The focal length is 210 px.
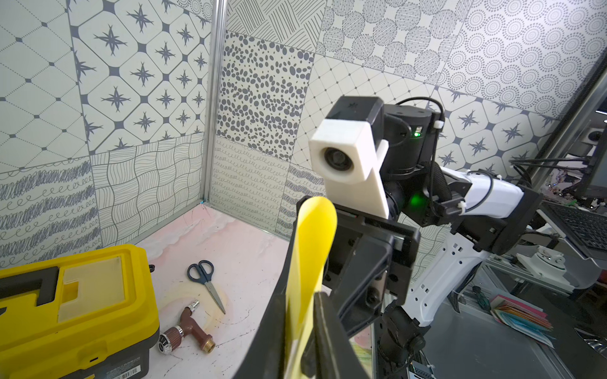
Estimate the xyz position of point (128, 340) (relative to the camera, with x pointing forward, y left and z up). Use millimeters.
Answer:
(308, 247, -211)

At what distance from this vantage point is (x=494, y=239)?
0.378m

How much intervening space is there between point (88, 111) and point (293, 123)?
0.521m

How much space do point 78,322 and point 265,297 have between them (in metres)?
0.385

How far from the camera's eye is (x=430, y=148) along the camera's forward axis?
0.223 meters

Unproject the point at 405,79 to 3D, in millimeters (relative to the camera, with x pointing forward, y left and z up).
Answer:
(609, -303, 281)

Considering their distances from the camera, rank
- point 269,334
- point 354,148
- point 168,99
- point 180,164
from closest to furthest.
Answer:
point 269,334
point 354,148
point 168,99
point 180,164

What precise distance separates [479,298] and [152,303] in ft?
3.413

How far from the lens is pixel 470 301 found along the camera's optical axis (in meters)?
0.779

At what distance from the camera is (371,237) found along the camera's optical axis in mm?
146

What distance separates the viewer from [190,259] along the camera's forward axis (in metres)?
0.631

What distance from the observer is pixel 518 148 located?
1.964 feet

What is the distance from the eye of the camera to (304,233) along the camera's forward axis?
0.081 meters

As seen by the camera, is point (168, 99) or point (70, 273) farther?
point (168, 99)

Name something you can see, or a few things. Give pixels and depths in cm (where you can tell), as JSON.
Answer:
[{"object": "paper", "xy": [312, 245]}, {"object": "brown tap", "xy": [189, 328], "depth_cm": 45.4}, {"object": "yellow-and-black toolbox", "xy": [82, 311], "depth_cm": 29.4}]

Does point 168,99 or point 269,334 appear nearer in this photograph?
point 269,334

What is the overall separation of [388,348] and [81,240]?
0.763m

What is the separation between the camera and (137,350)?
12.81 inches
